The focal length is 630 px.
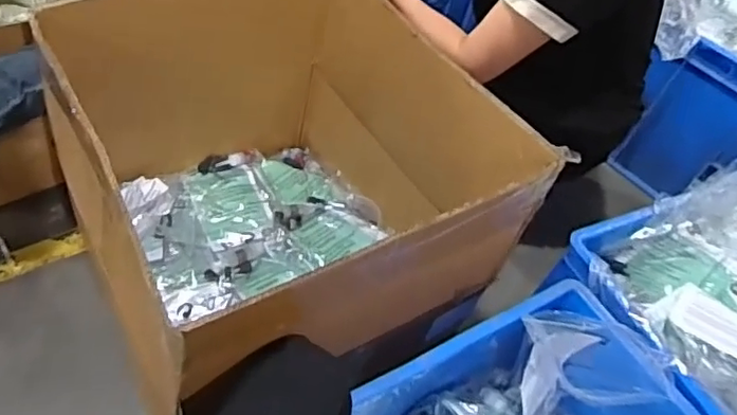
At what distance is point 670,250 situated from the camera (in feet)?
3.598

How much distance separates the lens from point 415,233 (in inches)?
28.93

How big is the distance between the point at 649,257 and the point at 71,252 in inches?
41.39

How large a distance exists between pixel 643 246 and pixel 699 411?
0.301 m

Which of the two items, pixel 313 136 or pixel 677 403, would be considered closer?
pixel 677 403

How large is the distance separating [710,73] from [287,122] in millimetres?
876

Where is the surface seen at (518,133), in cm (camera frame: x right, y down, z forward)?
(19.2, -10.0, 85.2)

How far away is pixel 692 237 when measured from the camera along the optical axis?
1.115 meters

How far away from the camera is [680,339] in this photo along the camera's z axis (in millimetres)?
954

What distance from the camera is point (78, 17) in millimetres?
840

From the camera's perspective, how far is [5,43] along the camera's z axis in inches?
37.37

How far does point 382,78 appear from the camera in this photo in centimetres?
105.0

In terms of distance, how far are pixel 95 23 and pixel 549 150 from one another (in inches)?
26.13

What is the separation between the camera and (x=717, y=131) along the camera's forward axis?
1.421 meters

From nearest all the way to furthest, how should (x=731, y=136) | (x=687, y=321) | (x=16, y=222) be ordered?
(x=687, y=321), (x=16, y=222), (x=731, y=136)

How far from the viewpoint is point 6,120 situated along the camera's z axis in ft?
2.885

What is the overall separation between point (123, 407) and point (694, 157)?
127.7 cm

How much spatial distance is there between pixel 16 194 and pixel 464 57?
3.053 ft

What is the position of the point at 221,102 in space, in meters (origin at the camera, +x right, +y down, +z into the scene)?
(-0.294, -0.210, 1.205)

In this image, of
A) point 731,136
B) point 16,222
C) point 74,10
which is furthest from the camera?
point 731,136

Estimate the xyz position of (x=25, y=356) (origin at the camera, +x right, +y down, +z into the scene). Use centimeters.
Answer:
(-61.8, 26.7, 108.6)

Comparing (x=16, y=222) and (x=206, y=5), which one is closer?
(x=206, y=5)

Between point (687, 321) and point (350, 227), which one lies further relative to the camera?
point (350, 227)
